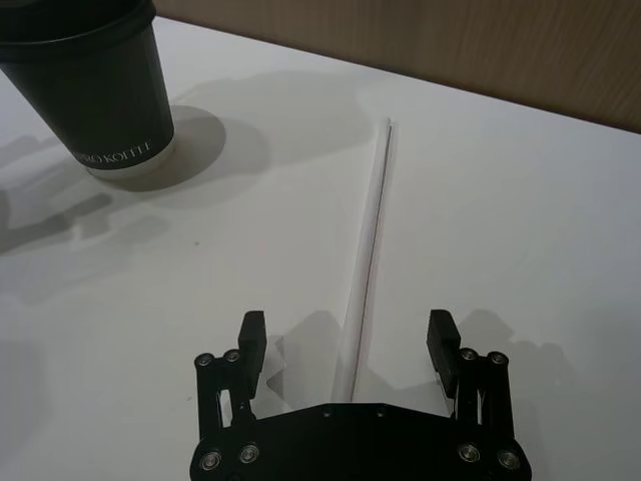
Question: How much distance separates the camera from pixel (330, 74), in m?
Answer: 0.342 metres.

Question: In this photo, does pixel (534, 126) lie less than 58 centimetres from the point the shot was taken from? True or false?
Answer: True.

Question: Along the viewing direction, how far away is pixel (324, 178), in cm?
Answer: 26.1 centimetres.

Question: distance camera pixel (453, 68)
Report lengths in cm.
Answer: 31.7 centimetres.

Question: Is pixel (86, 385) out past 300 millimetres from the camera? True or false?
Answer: False.

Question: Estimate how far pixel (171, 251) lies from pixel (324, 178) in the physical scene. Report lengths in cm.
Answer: 10.5 centimetres.

